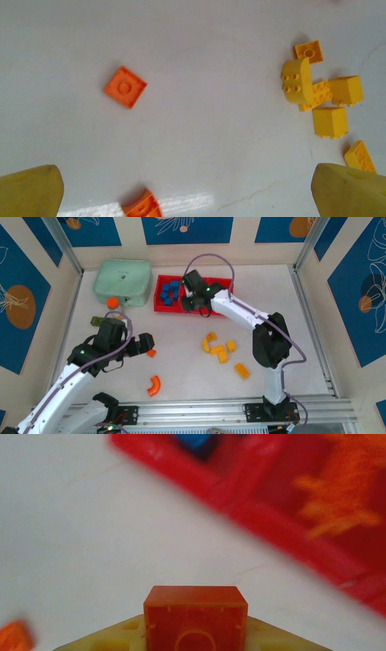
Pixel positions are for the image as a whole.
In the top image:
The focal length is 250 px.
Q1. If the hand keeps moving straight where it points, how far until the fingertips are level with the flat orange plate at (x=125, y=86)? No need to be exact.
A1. 15 cm

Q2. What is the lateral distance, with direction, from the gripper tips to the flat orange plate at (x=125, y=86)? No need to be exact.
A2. 6 cm left

